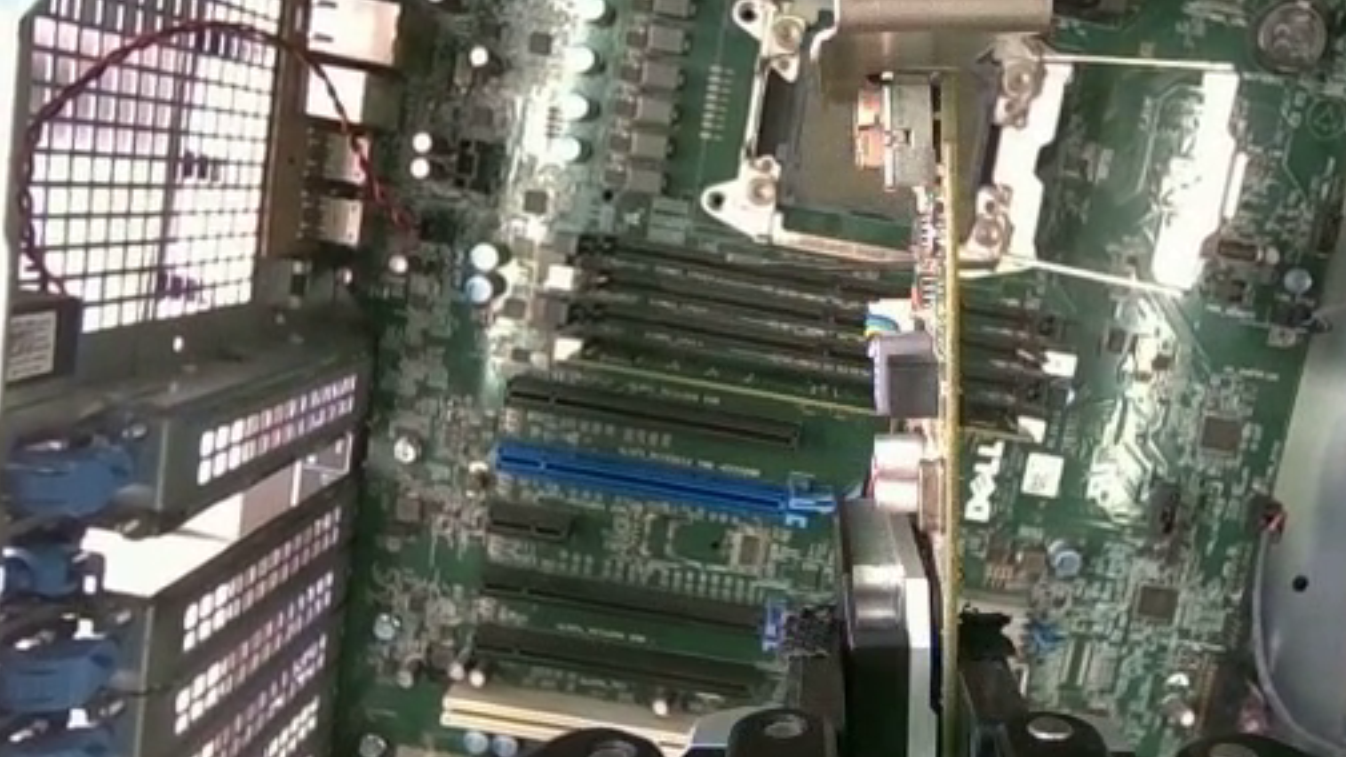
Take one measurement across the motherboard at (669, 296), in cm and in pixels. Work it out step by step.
Real size ≈ 30.1 cm
Edges: (314, 233), (1290, 407)
Apparent size = sqrt((1290 - 314)^2 + (407 - 233)^2) = 991 px
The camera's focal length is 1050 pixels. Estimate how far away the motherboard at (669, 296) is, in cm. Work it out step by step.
Depth = focal length * real size / apparent size = 1050 * 30.1 / 991 = 31.9 cm
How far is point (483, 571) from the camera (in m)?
0.33
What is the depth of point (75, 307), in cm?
19.3
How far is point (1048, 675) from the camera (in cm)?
34.1
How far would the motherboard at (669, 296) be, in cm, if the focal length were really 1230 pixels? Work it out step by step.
Depth = focal length * real size / apparent size = 1230 * 30.1 / 991 = 37.4 cm
